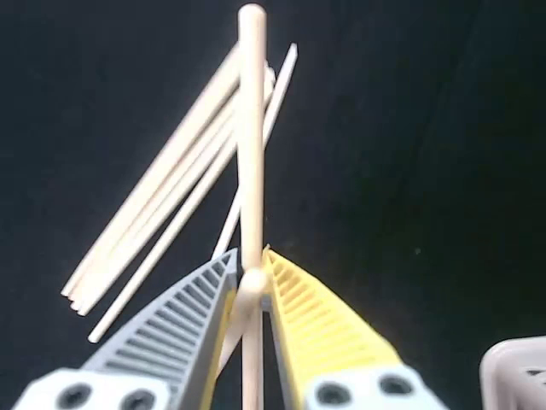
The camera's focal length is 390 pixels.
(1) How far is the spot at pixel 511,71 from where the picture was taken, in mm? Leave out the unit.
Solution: 233
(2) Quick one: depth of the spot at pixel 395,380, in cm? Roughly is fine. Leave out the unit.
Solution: 8
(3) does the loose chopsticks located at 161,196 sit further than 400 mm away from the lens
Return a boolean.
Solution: false
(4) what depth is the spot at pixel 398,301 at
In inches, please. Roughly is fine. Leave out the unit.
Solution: 10
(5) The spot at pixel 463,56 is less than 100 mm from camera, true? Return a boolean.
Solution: false
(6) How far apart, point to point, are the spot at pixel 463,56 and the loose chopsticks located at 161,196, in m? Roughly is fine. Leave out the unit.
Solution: 0.20
